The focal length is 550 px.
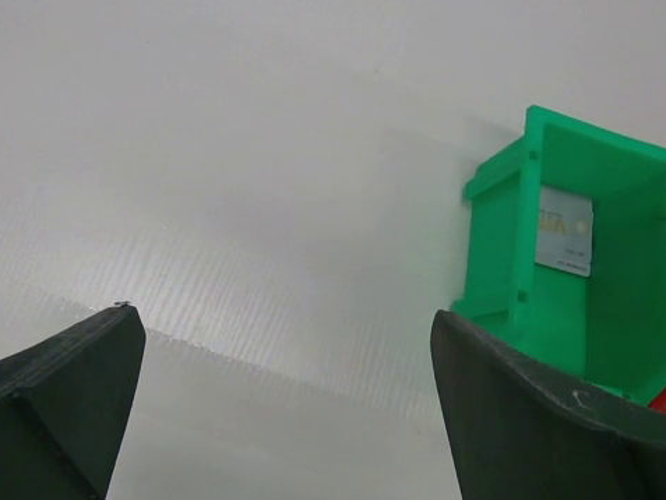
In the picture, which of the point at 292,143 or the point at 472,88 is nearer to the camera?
the point at 292,143

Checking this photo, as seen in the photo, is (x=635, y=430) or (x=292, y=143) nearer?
(x=635, y=430)

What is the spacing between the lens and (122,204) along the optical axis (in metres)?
0.336

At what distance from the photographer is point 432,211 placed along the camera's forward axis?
0.396 metres

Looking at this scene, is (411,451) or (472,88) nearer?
(411,451)

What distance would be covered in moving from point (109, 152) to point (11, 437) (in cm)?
29.2

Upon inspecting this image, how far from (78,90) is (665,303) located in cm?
39.4

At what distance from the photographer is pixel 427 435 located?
1.167 feet

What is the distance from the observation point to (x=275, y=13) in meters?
0.401

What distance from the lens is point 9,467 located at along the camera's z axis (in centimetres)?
8.0

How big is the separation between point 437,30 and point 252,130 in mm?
179

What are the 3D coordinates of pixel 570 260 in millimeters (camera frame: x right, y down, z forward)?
(175, 8, 412)

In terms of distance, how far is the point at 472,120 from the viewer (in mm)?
425

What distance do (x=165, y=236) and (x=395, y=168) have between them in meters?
0.169

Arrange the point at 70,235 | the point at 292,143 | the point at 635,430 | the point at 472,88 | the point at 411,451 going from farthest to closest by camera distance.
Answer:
the point at 472,88
the point at 292,143
the point at 411,451
the point at 70,235
the point at 635,430

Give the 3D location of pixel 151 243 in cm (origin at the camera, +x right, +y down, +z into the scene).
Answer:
(-11.3, -0.4, 33.5)

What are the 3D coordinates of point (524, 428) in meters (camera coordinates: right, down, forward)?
(0.030, 0.028, 0.086)

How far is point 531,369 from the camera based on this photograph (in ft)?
0.326

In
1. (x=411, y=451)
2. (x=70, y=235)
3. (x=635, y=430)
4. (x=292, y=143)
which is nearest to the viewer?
(x=635, y=430)

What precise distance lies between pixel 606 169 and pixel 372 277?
0.582 feet

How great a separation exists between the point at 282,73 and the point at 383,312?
18.3 centimetres

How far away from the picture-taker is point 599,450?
0.065 metres

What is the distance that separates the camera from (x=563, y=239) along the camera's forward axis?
41.5 cm
